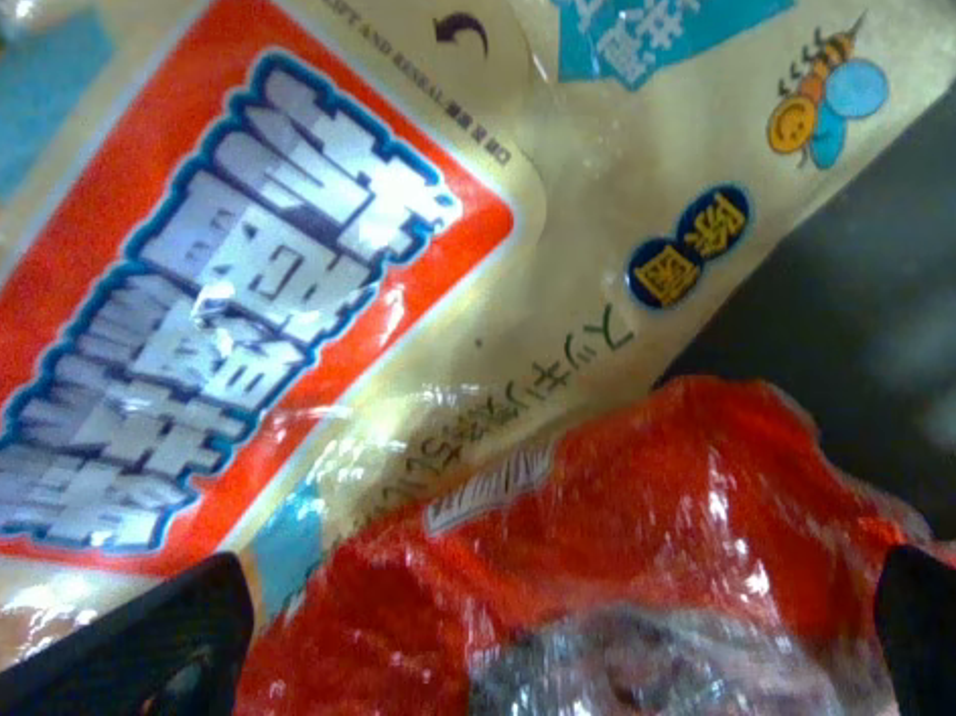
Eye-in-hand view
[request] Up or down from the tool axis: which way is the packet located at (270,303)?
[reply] Move the gripper up.
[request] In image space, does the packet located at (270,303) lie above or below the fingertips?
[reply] The packet located at (270,303) appears above the fingertips in the picture.
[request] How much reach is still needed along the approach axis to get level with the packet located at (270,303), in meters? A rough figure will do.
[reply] About 0.01 meters, forward only.
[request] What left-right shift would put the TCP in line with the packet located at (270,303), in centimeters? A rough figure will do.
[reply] About 4 centimeters to the left.
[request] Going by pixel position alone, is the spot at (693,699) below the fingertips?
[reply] Yes.
